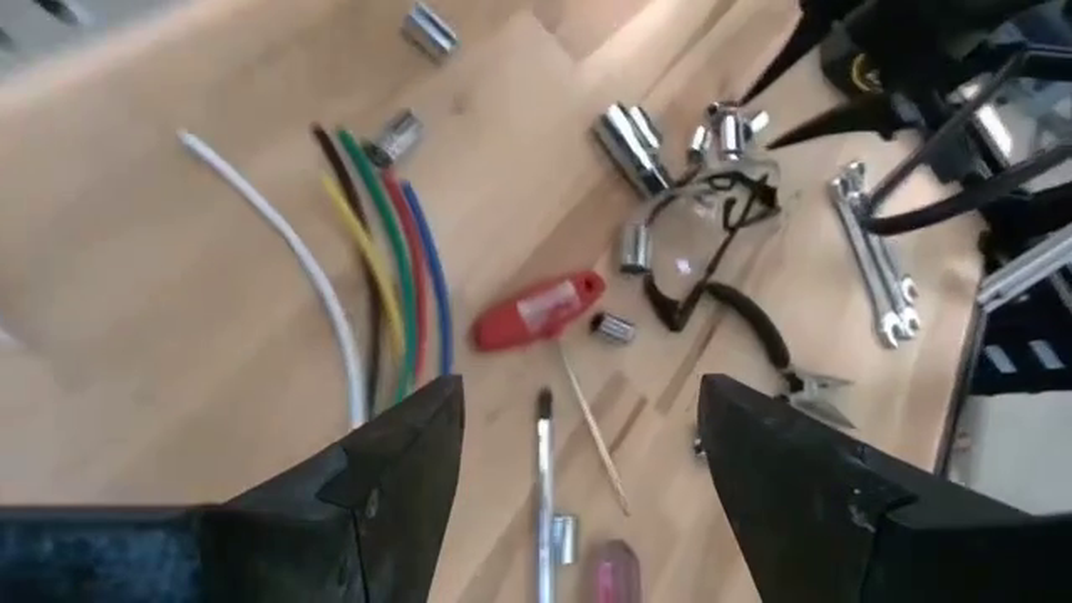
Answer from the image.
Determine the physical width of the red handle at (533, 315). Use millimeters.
27 mm
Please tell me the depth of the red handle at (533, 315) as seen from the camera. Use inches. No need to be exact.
10 in
